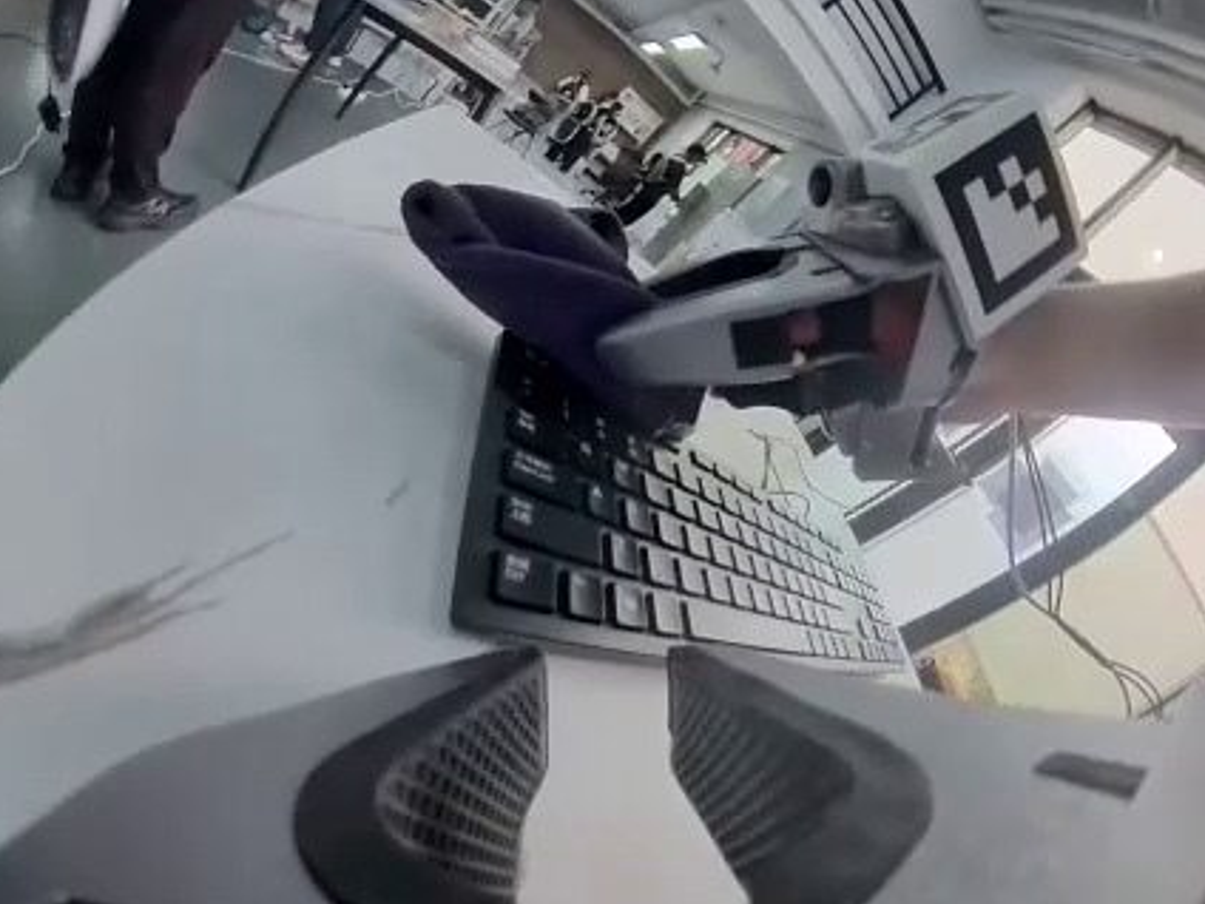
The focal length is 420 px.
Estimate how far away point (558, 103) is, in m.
4.827
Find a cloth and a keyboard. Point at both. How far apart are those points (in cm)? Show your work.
Cloth: at (518, 257), depth ≈ 14.8 cm
Keyboard: at (606, 541), depth ≈ 13.8 cm
Gap in the image plane ≈ 10.6 cm
Depth gap = 14.8 - 13.8 = 1.0 cm
Total distance = sqrt(gap in the image plane^2 + depth gap^2) = sqrt(10.6^2 + 1.0^2) = 10.6 cm
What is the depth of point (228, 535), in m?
0.081
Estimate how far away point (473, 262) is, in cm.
14.6
